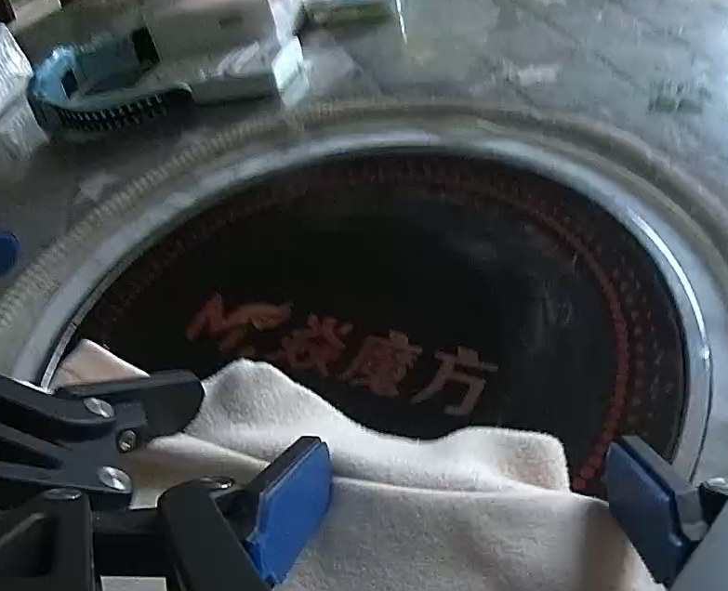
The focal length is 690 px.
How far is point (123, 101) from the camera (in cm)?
37.0

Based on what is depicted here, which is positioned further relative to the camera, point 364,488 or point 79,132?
point 79,132

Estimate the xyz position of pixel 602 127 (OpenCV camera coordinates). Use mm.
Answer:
(103, -74, 283)

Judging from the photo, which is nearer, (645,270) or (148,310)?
(645,270)

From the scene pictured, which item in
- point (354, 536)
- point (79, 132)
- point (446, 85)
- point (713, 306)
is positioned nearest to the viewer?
point (354, 536)

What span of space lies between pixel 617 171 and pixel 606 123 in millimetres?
37

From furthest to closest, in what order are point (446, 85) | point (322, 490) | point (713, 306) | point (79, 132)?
point (79, 132)
point (446, 85)
point (713, 306)
point (322, 490)

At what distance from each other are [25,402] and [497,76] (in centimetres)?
27.7

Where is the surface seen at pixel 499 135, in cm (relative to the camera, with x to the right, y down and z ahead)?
(5.9, -7.1, 29.7)

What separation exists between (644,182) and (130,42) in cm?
34.4

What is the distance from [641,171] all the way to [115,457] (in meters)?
0.218

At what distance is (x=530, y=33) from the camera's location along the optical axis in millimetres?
367

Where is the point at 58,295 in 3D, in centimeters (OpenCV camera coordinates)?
(-13.6, 0.1, 28.5)

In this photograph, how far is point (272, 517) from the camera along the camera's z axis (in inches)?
4.02

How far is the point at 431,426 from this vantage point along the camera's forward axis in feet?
0.649

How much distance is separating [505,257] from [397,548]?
12.5cm

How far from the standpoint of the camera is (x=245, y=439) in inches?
7.24

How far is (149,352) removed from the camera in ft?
0.814

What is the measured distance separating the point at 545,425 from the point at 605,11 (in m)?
0.294

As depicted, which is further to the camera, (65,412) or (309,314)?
(309,314)

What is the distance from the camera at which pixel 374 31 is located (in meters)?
0.408

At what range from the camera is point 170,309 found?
0.859ft

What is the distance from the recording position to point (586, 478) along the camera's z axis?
17.2 cm
